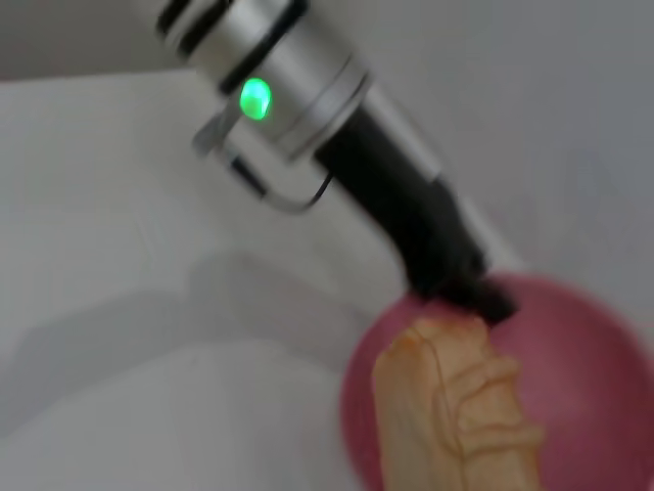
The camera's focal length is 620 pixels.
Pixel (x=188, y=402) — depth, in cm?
About 41.3 cm

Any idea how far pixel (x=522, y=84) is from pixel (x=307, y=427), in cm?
About 33.7 cm

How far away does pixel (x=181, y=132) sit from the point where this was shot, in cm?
About 61.6 cm

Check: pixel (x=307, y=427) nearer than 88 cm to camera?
Yes

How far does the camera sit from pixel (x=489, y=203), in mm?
About 600 mm

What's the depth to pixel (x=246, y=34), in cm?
About 28.6 cm

